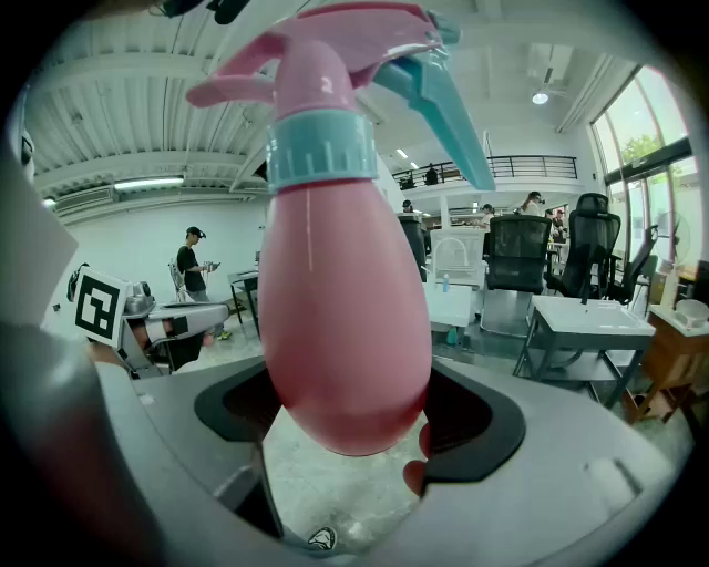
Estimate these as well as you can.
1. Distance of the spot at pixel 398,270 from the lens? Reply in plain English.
About 0.07 m from the camera.
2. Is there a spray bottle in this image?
Yep.
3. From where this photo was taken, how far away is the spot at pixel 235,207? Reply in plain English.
3.65 m or so.
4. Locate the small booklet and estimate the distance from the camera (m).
I can't tell, because I don't see any small booklet.
